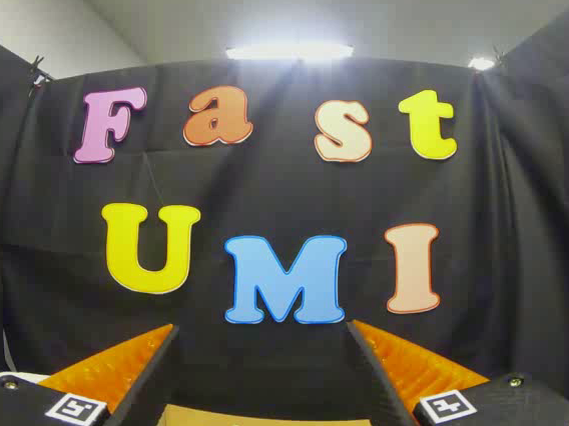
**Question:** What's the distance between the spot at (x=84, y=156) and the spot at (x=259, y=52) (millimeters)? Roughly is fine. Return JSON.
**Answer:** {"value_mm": 2428}

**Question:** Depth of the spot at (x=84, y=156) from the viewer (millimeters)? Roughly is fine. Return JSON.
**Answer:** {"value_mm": 915}

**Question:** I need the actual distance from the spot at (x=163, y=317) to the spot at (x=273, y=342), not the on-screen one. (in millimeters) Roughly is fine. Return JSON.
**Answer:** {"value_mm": 335}

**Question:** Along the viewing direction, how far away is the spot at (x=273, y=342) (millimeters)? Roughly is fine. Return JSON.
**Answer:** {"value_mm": 873}

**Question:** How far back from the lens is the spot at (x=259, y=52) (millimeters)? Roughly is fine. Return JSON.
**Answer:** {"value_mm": 2738}

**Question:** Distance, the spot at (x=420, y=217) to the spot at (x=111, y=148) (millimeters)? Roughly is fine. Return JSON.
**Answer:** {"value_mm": 1013}

